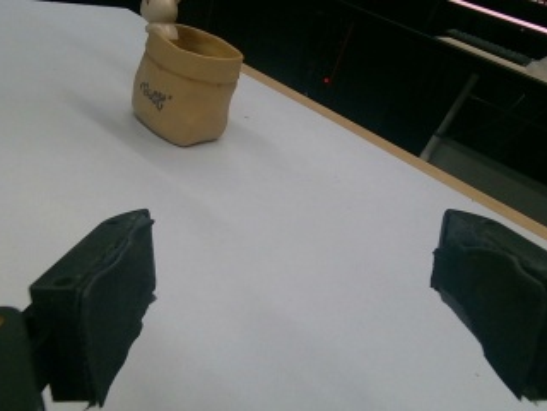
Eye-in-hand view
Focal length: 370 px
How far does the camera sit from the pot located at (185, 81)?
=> 0.275 m
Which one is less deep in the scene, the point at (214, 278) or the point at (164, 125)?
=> the point at (214, 278)
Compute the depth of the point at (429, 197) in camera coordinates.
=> 0.377 m
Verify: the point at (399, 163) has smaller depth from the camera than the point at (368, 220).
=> no
